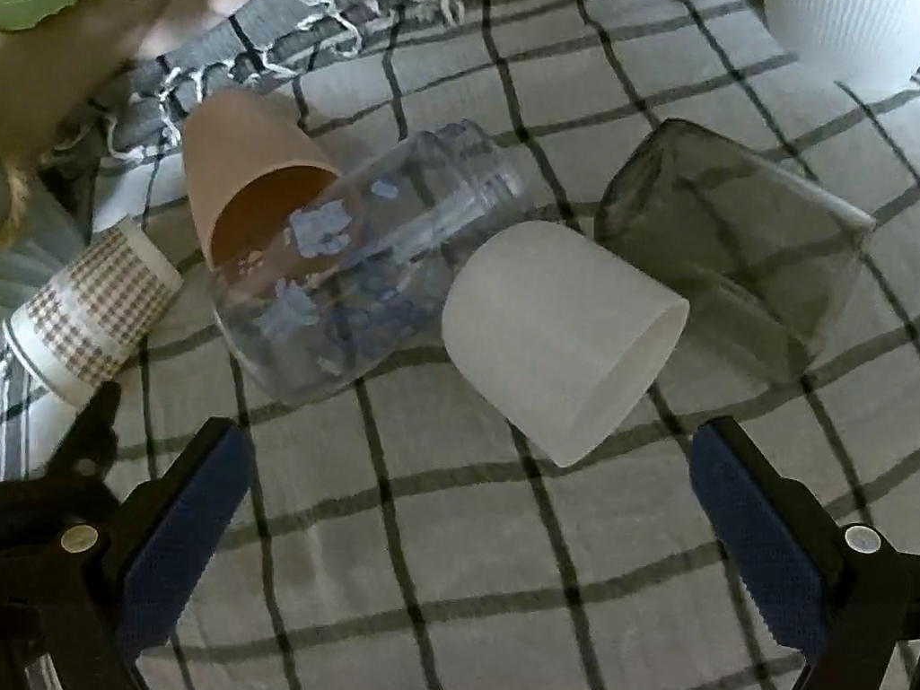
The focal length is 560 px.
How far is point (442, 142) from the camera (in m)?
0.203
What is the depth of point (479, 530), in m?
0.192
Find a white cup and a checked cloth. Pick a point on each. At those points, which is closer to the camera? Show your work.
White cup: pixel (556, 331), depth ≈ 15.8 cm
Checked cloth: pixel (432, 619), depth ≈ 17.8 cm
Compare the depths: 15.8 < 17.8
Answer: white cup
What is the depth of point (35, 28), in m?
0.258
